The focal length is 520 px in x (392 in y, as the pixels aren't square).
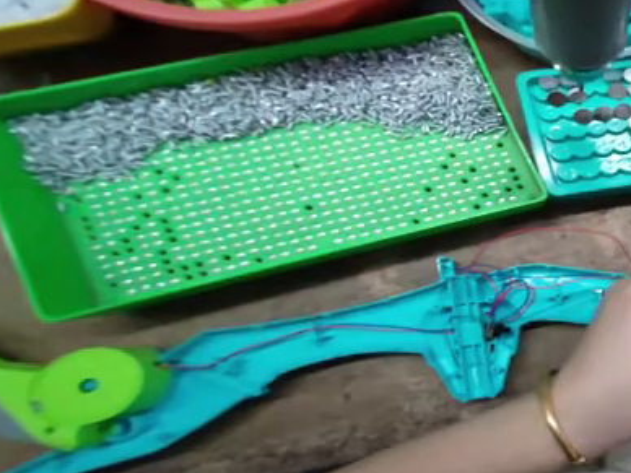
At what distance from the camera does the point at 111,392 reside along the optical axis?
0.351 meters

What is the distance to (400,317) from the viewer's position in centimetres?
31.3

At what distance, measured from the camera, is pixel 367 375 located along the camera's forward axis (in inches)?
12.97

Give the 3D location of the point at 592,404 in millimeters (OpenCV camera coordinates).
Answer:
(86, 83, 172)

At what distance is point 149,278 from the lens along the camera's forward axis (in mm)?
375

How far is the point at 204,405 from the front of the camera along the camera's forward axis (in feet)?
1.126

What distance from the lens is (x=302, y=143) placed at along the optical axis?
0.350m

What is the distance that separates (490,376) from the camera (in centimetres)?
27.9

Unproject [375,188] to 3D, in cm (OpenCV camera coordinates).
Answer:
(2.8, -3.6, 33.1)

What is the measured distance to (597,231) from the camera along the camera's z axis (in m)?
0.279

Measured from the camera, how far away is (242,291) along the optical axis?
14.31 inches

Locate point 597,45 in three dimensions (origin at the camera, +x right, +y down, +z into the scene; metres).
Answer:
(0.085, -0.091, 0.166)

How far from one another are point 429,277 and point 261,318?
0.095m
